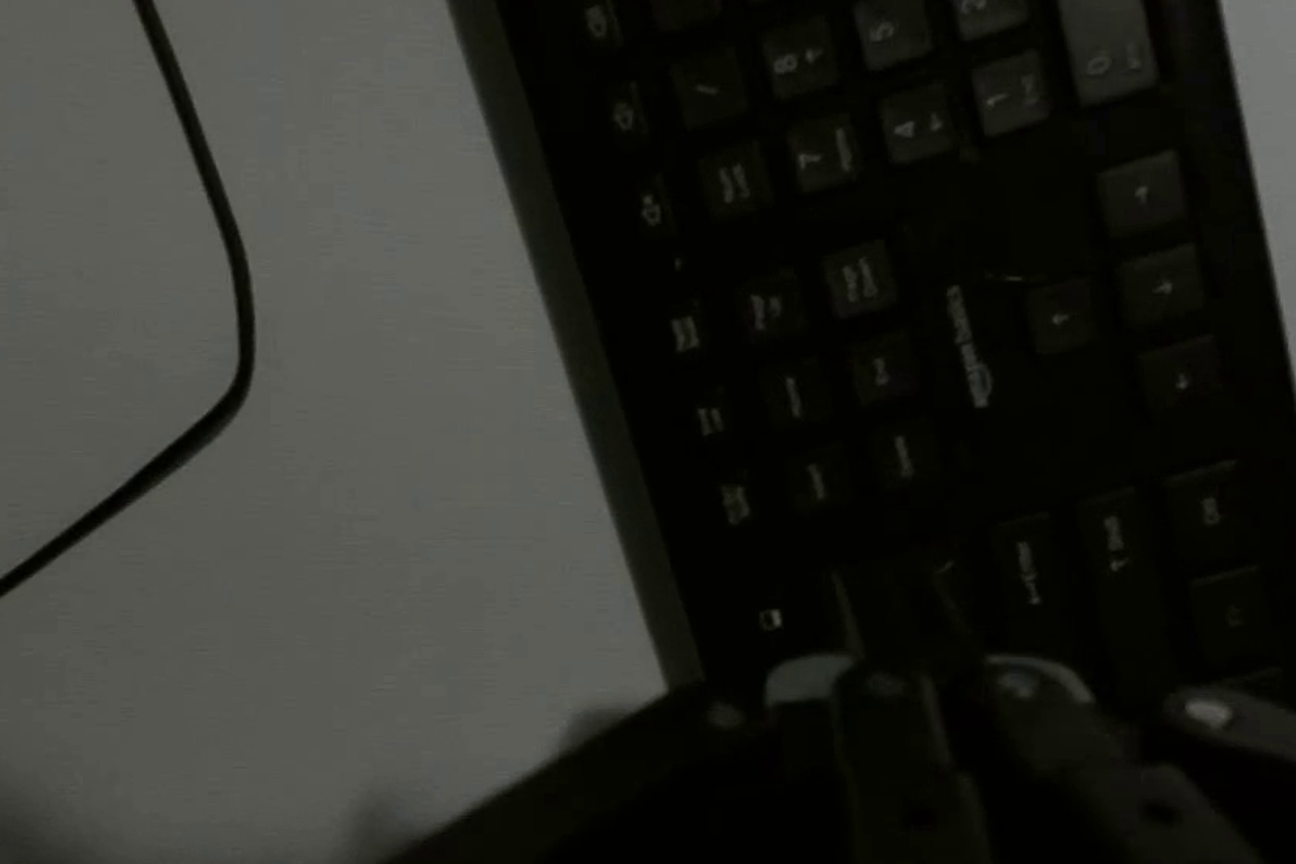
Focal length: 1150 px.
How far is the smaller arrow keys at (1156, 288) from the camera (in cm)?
22.7
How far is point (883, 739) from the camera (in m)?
0.116
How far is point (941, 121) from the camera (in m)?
0.233
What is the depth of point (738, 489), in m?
0.254
